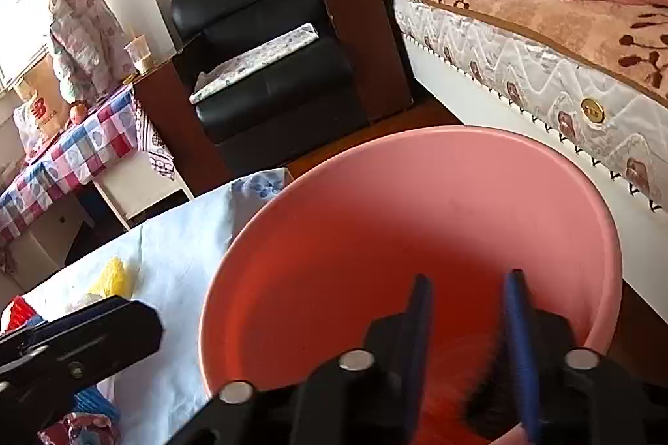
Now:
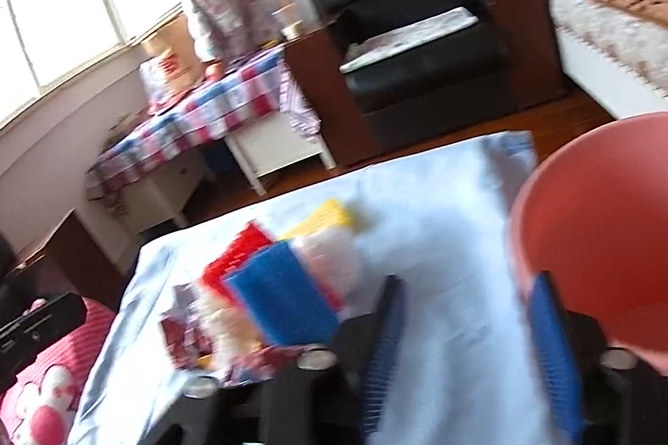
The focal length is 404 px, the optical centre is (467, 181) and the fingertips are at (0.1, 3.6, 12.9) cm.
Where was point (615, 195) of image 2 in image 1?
[370, 234]
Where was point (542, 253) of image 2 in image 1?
[259, 318]
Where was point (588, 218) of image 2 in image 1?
[332, 265]
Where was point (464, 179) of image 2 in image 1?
[209, 230]
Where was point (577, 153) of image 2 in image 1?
[303, 193]
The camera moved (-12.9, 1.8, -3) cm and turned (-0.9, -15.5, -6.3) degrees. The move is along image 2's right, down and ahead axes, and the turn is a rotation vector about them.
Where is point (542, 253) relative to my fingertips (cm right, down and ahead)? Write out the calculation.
Same point in image 1: (259, 318)
Lens distortion: too large to triangulate
Depth ≈ 27.6 cm
Right of the camera ≈ 5.3 cm
Down from the camera ≈ 5.0 cm
Offset = (right, down, depth) - fingertips = (5.3, 5.0, 27.6) - (0.1, 3.6, 12.9) = (5.2, 1.4, 14.7) cm
Is that point where the fingertips would close? no
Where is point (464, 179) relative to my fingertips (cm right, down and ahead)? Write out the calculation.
Same point in image 1: (209, 230)
Lens distortion: too large to triangulate
Depth ≈ 35.9 cm
Right of the camera = (x - centre x) · depth / focal length = (464 - 467) · 35.9 / 404 = -0.3 cm
Down from the camera = (y - centre y) · depth / focal length = (179 - 181) · 35.9 / 404 = -0.2 cm
Offset = (right, down, depth) - fingertips = (-0.3, -0.2, 35.9) - (0.1, 3.6, 12.9) = (-0.4, -3.8, 23.0) cm
Is that point where the fingertips would close? no
